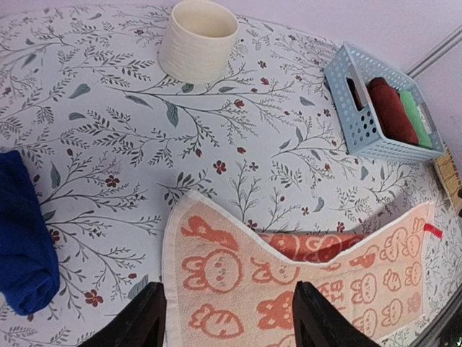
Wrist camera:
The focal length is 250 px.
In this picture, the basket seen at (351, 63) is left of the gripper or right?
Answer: right
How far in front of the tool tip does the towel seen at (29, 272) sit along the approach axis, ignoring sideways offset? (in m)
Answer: 0.034m
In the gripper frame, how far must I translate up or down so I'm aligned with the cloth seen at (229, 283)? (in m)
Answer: 0.135m down
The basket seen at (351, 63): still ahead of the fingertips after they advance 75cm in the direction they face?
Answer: no
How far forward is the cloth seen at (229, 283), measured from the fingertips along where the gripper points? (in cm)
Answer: 11.2cm
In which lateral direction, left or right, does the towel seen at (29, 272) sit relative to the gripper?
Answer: left
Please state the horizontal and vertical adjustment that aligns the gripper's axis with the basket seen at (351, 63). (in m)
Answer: 0.206m to the right; 0.098m up
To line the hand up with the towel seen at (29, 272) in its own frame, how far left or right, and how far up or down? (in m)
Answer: 0.169m to the left; 0.056m down
